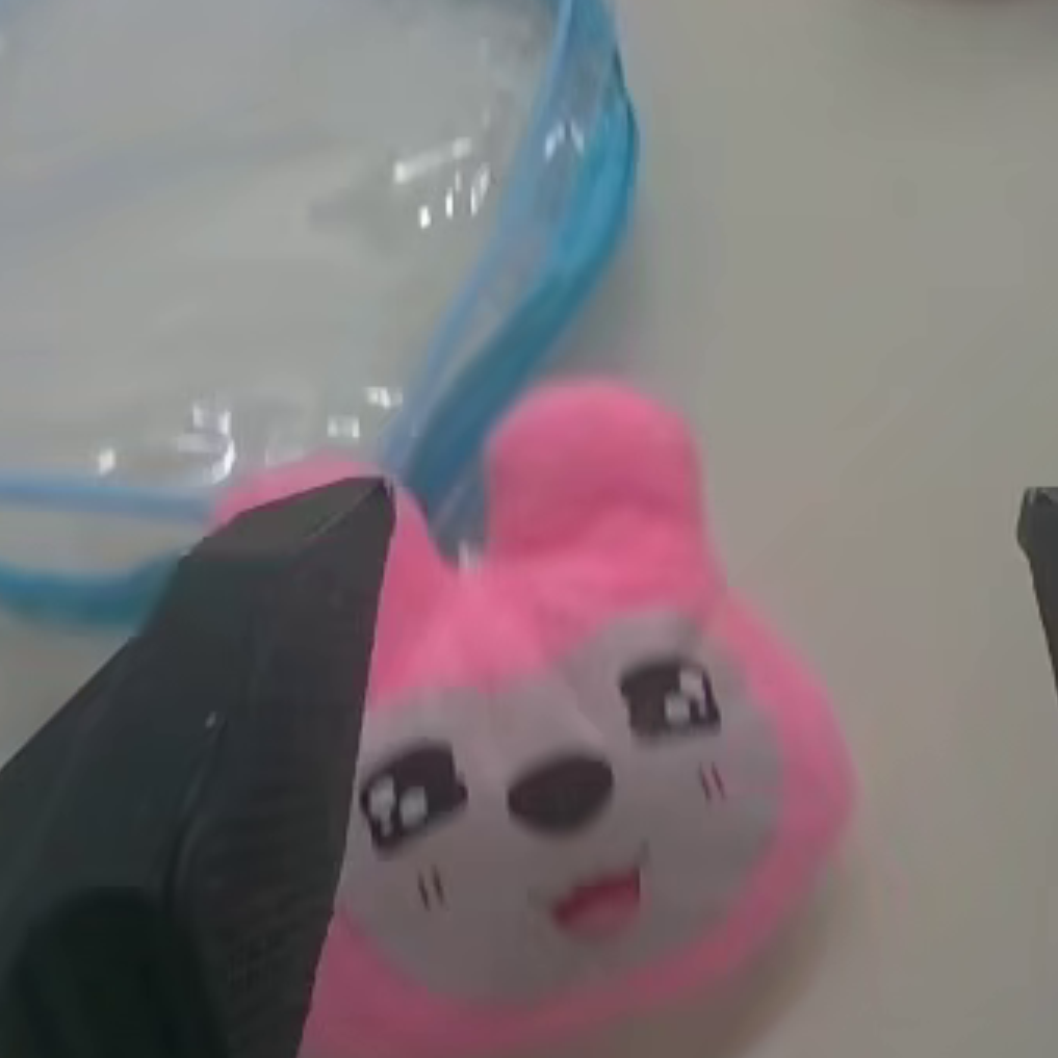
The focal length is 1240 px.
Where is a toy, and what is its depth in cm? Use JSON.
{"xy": [603, 772], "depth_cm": 17.9}
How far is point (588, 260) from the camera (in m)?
0.286
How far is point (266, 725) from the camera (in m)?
0.069
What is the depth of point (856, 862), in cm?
20.4
